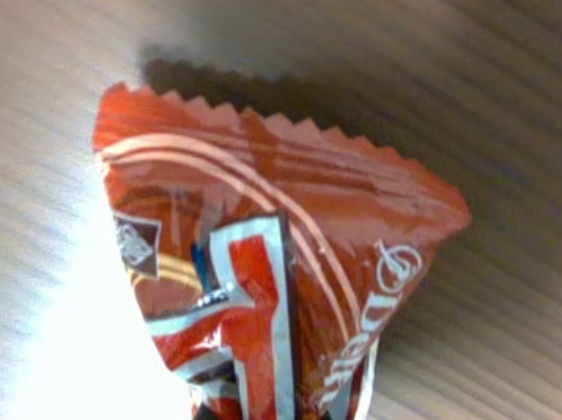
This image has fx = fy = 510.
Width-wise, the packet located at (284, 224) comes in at 5 cm.
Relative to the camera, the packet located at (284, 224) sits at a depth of 7 cm.
